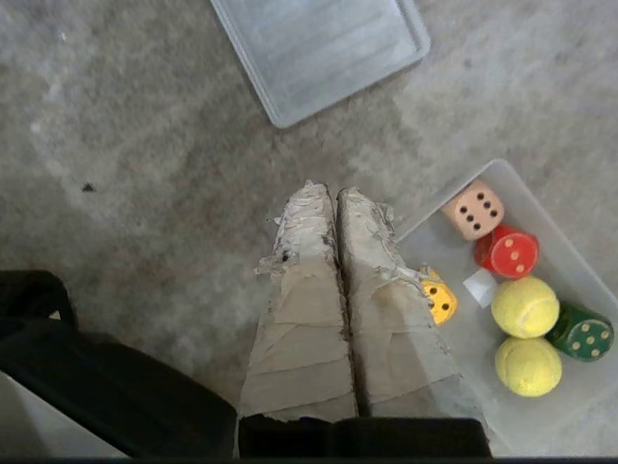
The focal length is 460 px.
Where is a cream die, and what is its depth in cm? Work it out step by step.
Position in the image: (473, 209)
Opposite edges: (456, 227), (497, 194)
Span in pixels = √((497 - 456)² + (227 - 194)²) = 53 px
True span ≈ 5.1 cm
Distance = focal length · true span / span in pixels = 460 · 5.1 / 53 = 44.3 cm
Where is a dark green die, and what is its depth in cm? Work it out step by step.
Position in the image: (582, 332)
Opposite edges: (571, 357), (592, 311)
Span in pixels = √((592 - 571)² + (357 - 311)²) = 51 px
True span ≈ 5.2 cm
Distance = focal length · true span / span in pixels = 460 · 5.2 / 51 = 46.9 cm
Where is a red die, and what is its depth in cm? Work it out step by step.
Position in the image: (508, 252)
Opposite edges: (497, 275), (515, 229)
Span in pixels = √((515 - 497)² + (275 - 229)²) = 49 px
True span ≈ 4.9 cm
Distance = focal length · true span / span in pixels = 460 · 4.9 / 49 = 46.0 cm
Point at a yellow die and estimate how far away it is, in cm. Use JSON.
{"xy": [441, 301], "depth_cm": 46.4}
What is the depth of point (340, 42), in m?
0.472
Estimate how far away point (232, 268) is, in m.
0.522
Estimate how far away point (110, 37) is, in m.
0.484
